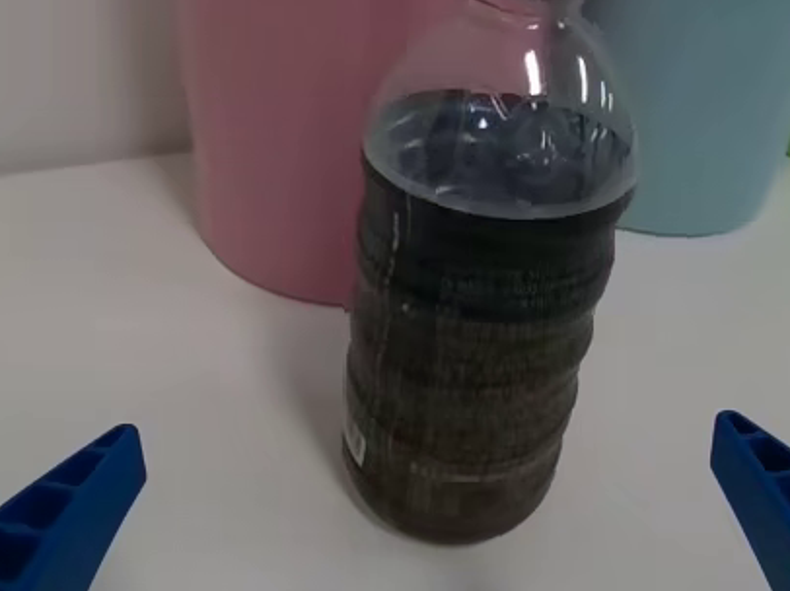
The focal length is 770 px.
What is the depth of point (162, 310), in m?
0.309
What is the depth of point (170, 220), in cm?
36.4
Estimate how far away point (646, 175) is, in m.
0.377
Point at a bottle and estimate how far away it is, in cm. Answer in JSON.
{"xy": [501, 172], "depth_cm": 16.6}
